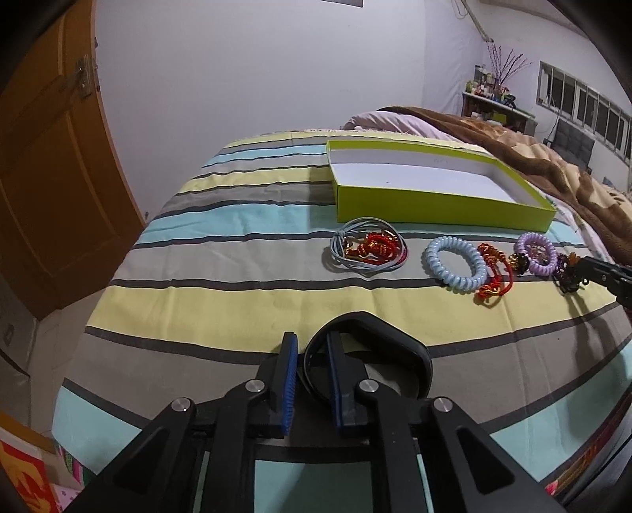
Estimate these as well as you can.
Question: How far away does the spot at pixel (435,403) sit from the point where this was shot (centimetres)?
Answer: 6.6 cm

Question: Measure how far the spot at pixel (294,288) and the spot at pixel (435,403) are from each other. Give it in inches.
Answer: 4.4 in

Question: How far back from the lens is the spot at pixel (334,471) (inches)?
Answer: 3.1 in

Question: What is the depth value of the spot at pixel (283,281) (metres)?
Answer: 0.161 m

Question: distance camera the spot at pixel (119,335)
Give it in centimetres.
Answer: 13.0 cm

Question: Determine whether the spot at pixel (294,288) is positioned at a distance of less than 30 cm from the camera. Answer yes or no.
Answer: yes

